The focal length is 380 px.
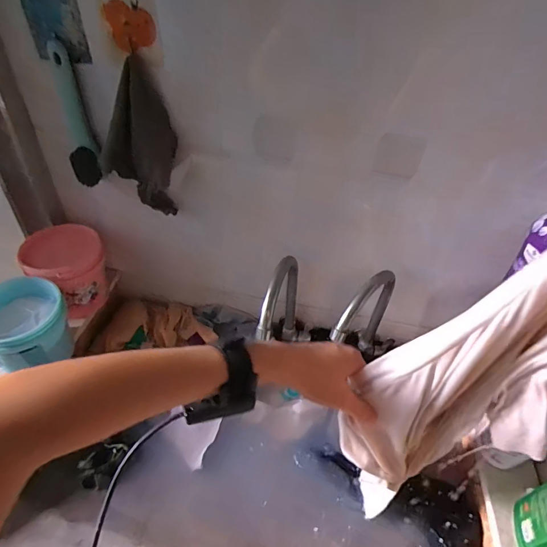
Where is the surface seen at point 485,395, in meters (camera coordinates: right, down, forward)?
(0.197, 0.114, 0.350)

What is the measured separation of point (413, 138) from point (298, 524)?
568mm

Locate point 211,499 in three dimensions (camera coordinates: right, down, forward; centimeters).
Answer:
(-9.0, 32.8, 54.6)

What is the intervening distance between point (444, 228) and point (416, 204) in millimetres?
59

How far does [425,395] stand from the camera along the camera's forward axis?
346 mm

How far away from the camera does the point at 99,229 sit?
751 mm

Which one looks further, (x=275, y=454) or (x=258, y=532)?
(x=275, y=454)

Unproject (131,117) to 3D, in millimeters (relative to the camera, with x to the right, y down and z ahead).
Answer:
(-190, -209, 504)

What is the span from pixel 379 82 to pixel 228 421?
561 mm

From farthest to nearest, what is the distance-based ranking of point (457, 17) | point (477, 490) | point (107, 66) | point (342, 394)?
point (477, 490), point (107, 66), point (457, 17), point (342, 394)

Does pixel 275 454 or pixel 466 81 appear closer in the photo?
pixel 466 81

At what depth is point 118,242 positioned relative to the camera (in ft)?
2.671

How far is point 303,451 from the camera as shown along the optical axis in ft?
1.985

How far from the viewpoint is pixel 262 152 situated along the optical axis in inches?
21.23

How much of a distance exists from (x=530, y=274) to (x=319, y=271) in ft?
1.351

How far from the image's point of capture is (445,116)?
508 mm

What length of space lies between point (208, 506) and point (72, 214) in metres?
0.549

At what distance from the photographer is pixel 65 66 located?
503 millimetres

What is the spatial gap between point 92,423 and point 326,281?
18.62 inches

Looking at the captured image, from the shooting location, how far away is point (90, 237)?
615mm

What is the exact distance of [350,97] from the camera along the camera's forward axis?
49.9 centimetres

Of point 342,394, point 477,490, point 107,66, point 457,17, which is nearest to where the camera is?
point 342,394

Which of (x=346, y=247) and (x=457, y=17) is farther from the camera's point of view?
(x=346, y=247)
